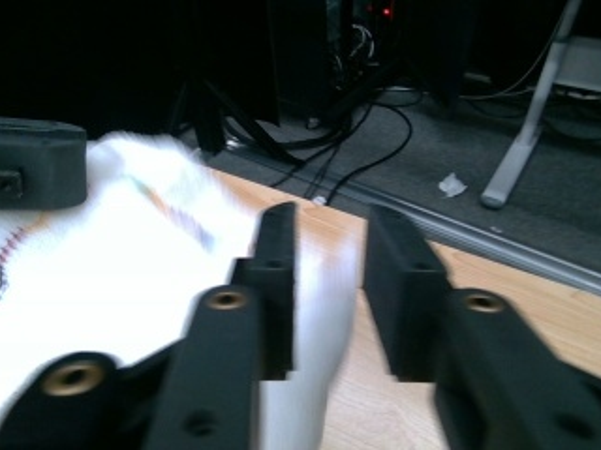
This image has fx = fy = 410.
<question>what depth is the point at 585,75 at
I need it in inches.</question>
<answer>48.4 in.</answer>
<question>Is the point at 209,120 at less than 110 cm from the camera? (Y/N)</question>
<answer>N</answer>
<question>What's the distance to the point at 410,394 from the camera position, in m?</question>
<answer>Depth: 0.280 m.</answer>
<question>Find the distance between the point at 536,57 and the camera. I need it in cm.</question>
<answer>It's 154.8 cm away.</answer>
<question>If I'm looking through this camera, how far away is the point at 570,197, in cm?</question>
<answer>125.6 cm or so.</answer>
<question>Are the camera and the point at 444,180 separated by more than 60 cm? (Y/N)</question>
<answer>Y</answer>
